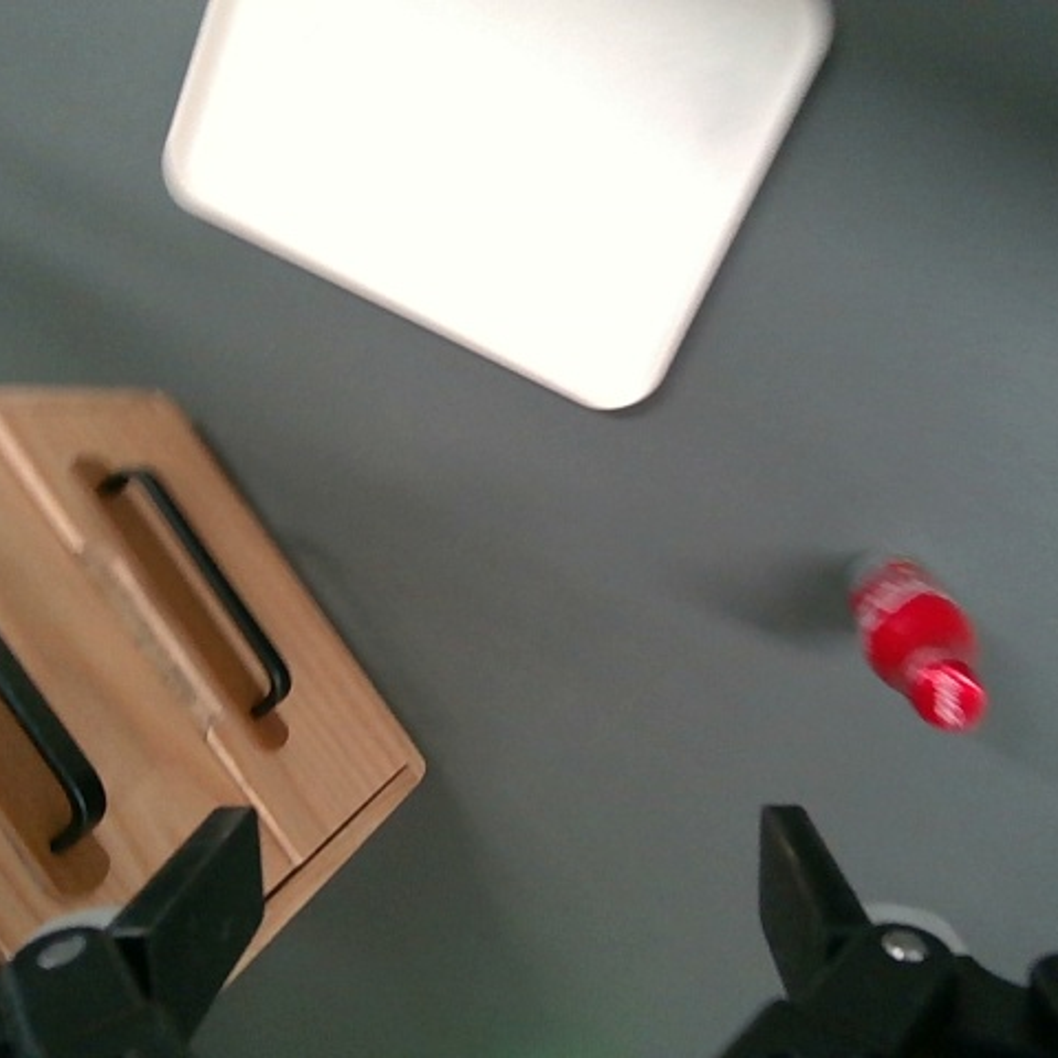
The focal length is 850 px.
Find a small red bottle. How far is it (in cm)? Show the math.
Pixel: (913, 629)
Endpoints: (880, 677), (958, 605)
Apparent size = sqrt((958 - 880)^2 + (677 - 605)^2) = 106 px
Actual size: about 5.3 cm
Distance from the camera = focal length * actual size / apparent size = 850 * 5.3 / 106 = 42.5 cm
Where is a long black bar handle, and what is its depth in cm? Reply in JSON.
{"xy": [56, 748], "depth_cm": 36.4}
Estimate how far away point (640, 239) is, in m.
0.527
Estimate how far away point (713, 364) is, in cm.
53.1
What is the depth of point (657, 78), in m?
0.510
